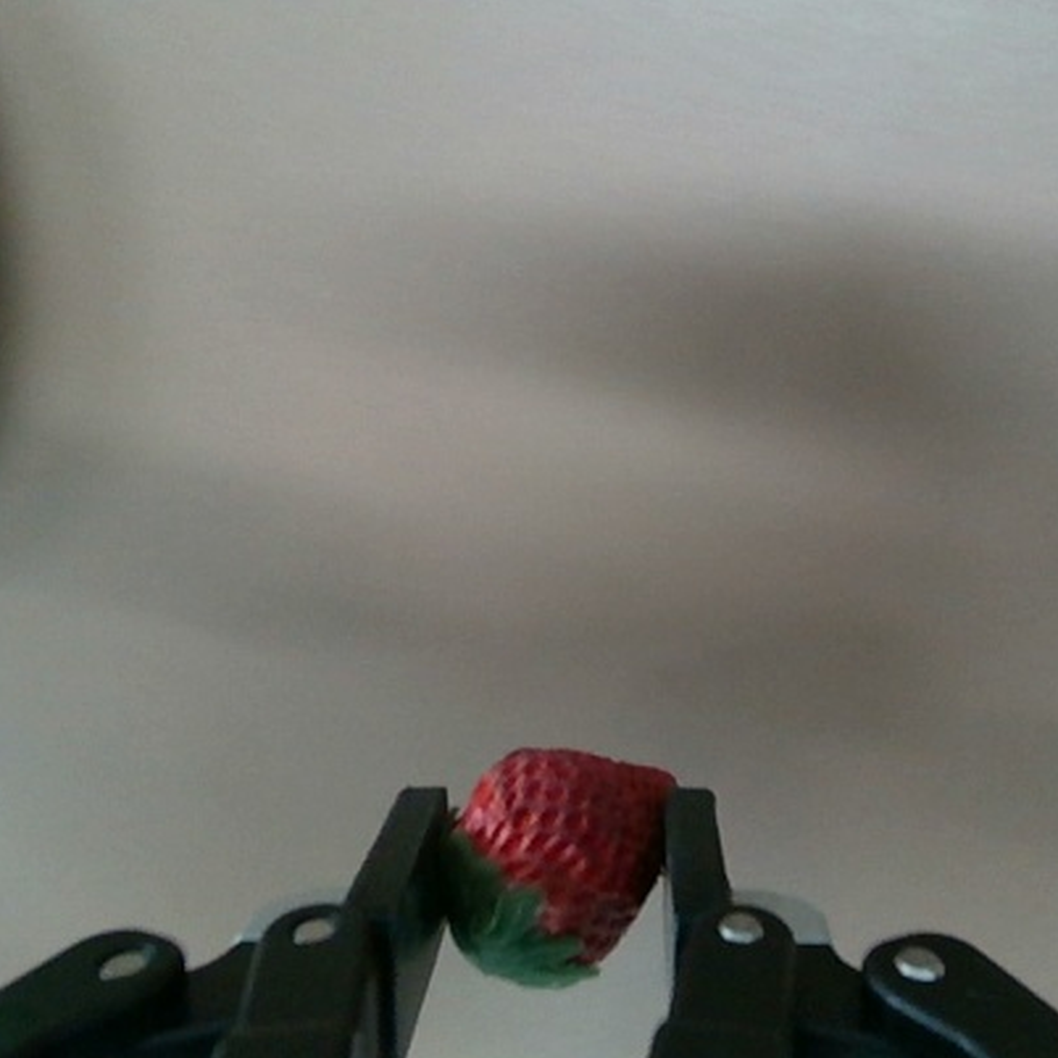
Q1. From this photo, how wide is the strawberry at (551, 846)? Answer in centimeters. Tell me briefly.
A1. 3.0 cm

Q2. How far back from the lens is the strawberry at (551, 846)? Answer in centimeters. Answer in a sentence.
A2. The depth is 14.2 cm.

